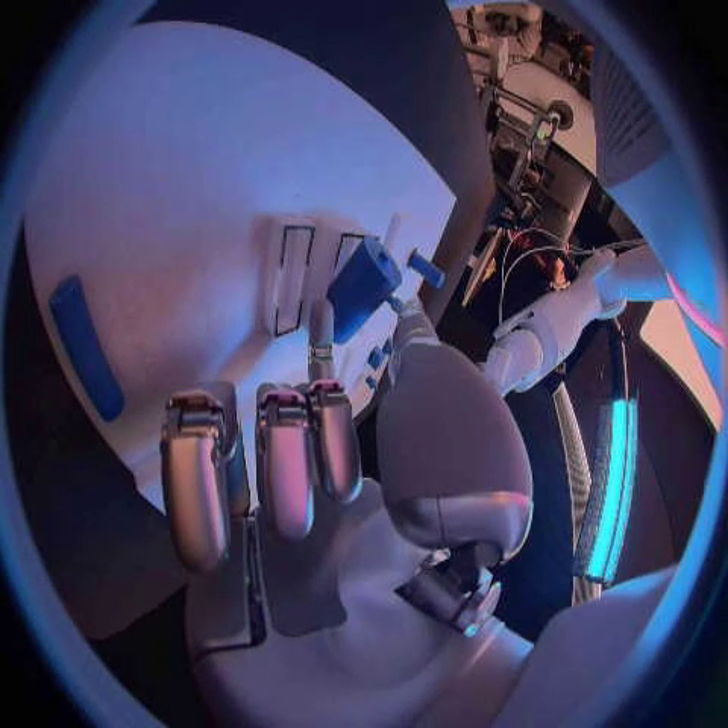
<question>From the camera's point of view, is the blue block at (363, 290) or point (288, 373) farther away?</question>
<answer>point (288, 373)</answer>
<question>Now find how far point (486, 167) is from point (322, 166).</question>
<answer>388mm</answer>
